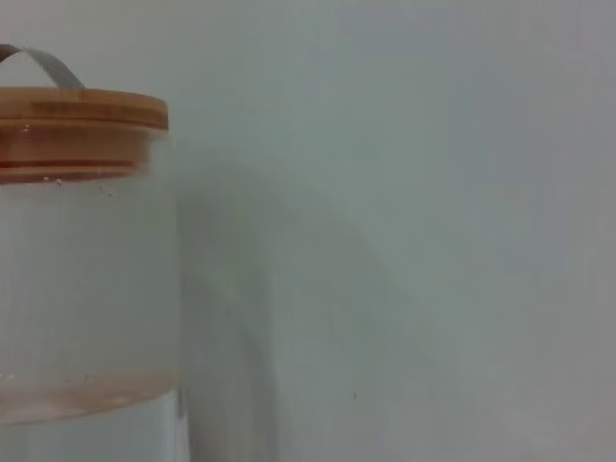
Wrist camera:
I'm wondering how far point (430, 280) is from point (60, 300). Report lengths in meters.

~0.185 m

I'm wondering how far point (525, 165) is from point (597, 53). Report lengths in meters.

~0.058 m

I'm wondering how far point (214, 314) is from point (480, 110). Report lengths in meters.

~0.199 m

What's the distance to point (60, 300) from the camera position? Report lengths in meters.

~0.372 m

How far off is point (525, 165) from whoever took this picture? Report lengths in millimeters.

~408 mm

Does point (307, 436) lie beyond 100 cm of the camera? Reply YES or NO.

NO

